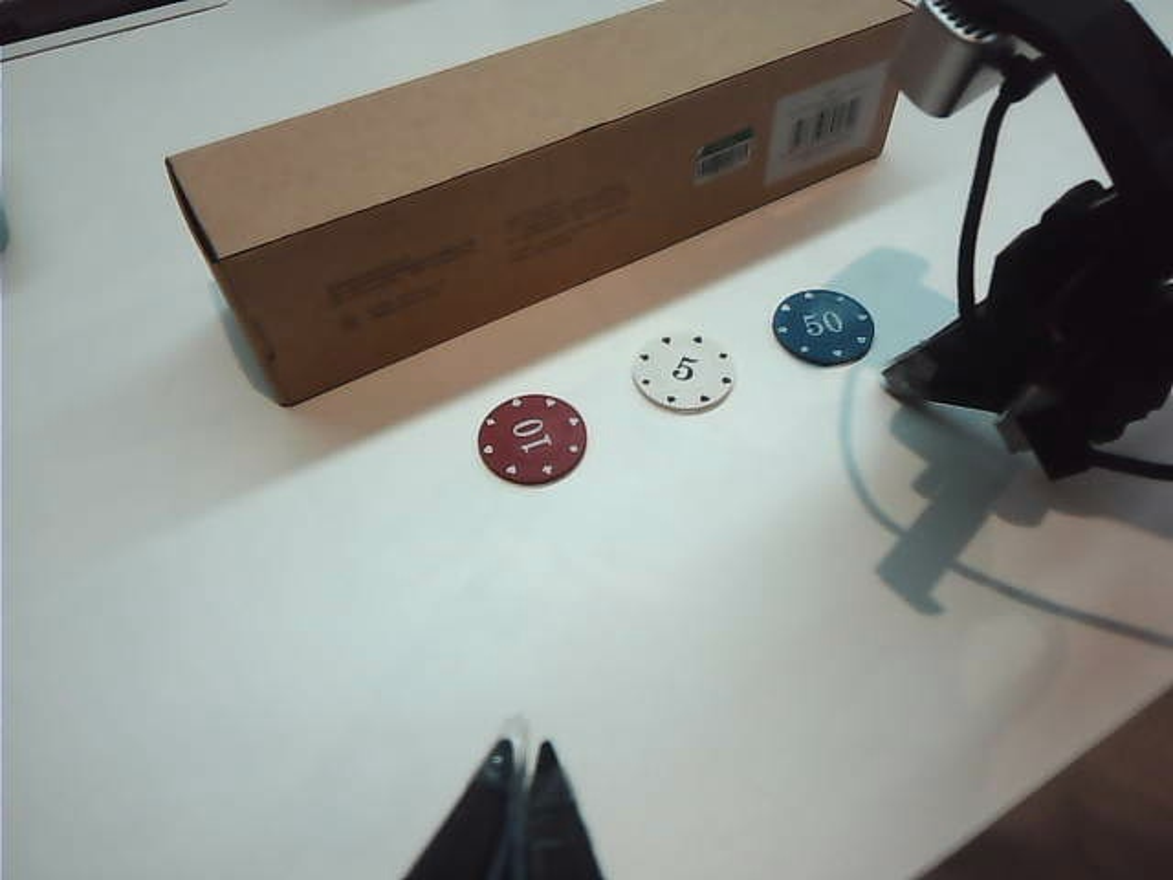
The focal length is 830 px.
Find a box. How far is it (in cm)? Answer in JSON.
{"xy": [372, 228], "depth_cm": 27.0}
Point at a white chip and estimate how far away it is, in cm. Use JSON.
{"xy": [682, 371], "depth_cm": 30.7}
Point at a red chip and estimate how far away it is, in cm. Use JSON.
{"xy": [532, 439], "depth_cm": 28.9}
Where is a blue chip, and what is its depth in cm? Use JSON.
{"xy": [825, 329], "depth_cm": 32.0}
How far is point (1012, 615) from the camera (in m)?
0.250
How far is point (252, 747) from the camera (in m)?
0.229
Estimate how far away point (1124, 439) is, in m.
0.290
